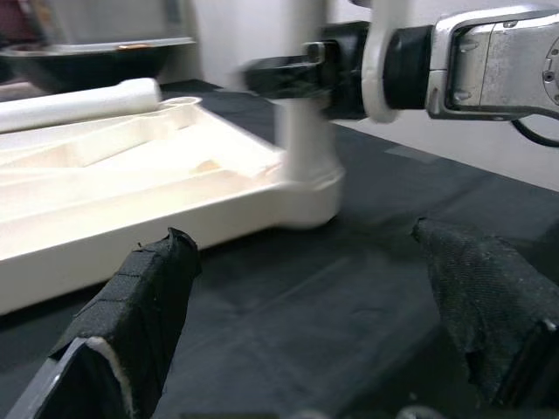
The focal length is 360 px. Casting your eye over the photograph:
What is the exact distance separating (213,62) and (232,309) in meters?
0.78

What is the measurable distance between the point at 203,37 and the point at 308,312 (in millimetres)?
828

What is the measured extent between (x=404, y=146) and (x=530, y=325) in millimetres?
438

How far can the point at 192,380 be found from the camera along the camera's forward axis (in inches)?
6.82

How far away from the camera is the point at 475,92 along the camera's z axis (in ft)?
0.61

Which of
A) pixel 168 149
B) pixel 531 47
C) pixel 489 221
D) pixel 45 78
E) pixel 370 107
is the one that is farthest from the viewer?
pixel 45 78

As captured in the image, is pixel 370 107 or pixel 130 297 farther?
pixel 370 107

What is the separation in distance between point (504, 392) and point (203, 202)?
0.20 meters

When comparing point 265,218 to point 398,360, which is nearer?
point 398,360

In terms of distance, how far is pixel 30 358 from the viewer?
188 millimetres

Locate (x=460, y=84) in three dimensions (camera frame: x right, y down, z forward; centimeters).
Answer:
(9.5, -6.8, 19.1)

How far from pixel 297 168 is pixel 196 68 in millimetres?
767

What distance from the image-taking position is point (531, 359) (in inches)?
2.43

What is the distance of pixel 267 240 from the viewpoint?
278 millimetres

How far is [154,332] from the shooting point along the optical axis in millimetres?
73

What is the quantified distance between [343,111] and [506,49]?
3.70 inches

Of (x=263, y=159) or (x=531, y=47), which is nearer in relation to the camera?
(x=531, y=47)

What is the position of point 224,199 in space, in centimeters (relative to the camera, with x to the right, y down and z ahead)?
(-4.1, -0.7, 24.5)

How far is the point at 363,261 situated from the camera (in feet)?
0.83

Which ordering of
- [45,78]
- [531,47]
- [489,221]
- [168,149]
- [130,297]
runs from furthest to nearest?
1. [45,78]
2. [168,149]
3. [489,221]
4. [531,47]
5. [130,297]

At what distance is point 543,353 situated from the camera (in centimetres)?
6.1

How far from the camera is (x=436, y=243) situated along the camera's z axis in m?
0.09

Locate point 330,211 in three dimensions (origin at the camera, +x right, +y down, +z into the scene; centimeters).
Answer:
(3.8, 0.1, 29.6)
